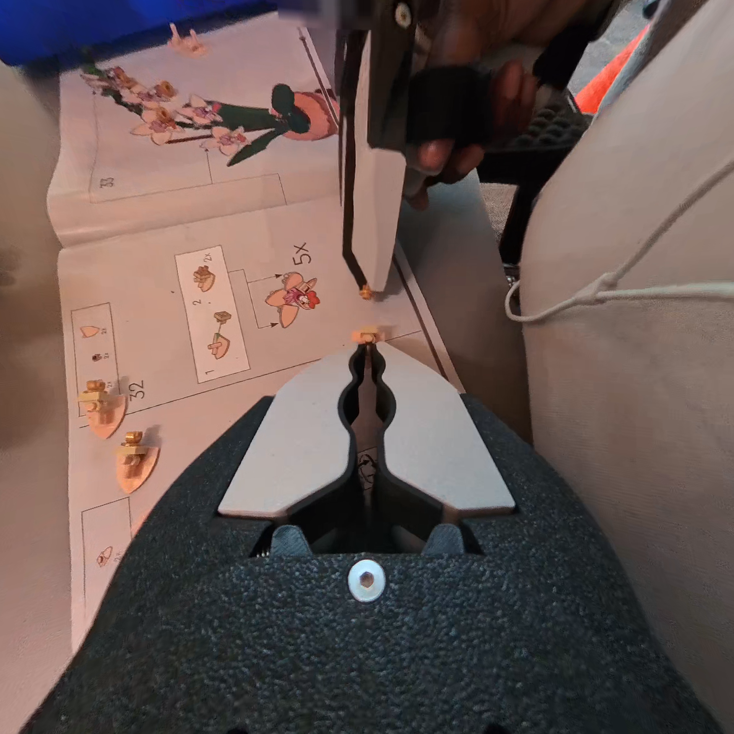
Measured from the camera, the blue bin at (99, 28) is 8 inches away.
The picture puts the point at (401, 424) at a depth of 3 inches.
Out of the open instruction booklet at (166, 222) and the point at (634, 98), closest to the camera is the point at (634, 98).
